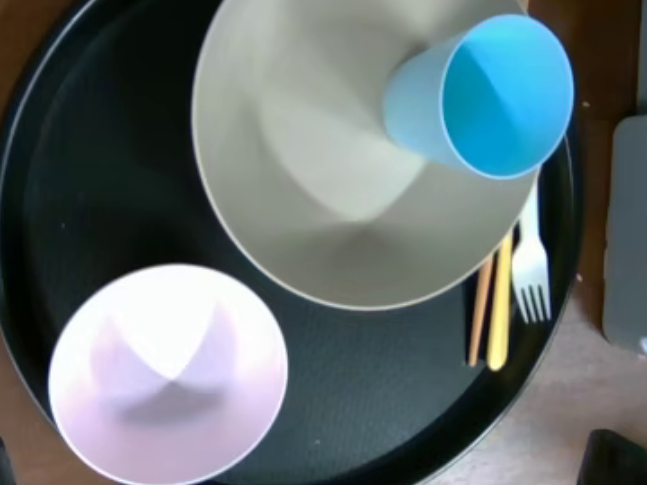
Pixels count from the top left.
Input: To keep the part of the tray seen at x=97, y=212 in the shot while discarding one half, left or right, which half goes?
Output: right
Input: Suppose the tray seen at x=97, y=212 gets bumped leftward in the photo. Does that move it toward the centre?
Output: no
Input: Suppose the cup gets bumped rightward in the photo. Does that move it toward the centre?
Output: no
